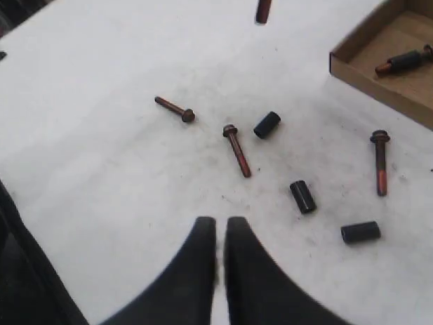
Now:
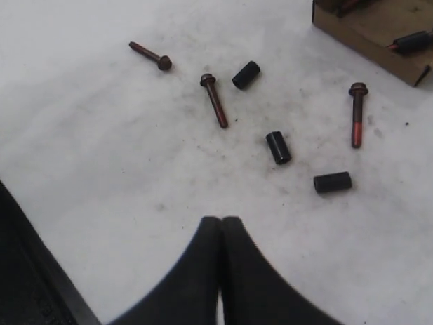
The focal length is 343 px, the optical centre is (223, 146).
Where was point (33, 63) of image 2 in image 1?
[66, 119]
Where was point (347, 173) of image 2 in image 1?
[374, 222]
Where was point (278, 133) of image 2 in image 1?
[302, 182]
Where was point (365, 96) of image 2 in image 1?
[387, 143]
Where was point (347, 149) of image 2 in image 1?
[373, 198]
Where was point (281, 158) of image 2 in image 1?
[307, 208]
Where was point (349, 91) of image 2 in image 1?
[371, 139]
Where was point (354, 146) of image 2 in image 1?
[379, 194]
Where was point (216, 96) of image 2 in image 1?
[238, 146]
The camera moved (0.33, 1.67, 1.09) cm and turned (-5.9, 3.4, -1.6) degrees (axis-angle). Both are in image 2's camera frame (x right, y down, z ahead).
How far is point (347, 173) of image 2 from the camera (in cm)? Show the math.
In image 1: (374, 222)
Lens distortion: small
Without the rotation = (374, 222) rotated by (5.9, -3.4, 1.6) degrees = (346, 188)
Parallax in y = 188 − 173 = 15 px
Pixels from centre = 188 − 146 = 42 px
Depth = (focal length × move down − pixels from centre × move ahead) ÷ parallax = (343 × 1.67 − 42 × 1.09) ÷ 15 = (572.81 − 45.78) ÷ 15 = 527.03 ÷ 15 = 35.1 cm
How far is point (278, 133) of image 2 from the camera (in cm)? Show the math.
In image 1: (302, 182)
Lens distortion: small
Without the rotation = (302, 182) rotated by (5.9, -3.4, 1.6) degrees = (280, 148)
Parallax in y = 148 − 133 = 15 px
Pixels from centre = 148 − 146 = 2 px
Depth = (focal length × move down − pixels from centre × move ahead) ÷ parallax = (343 × 1.67 − 2 × 1.09) ÷ 15 = (572.81 − 2.18) ÷ 15 = 570.63 ÷ 15 = 38.0 cm
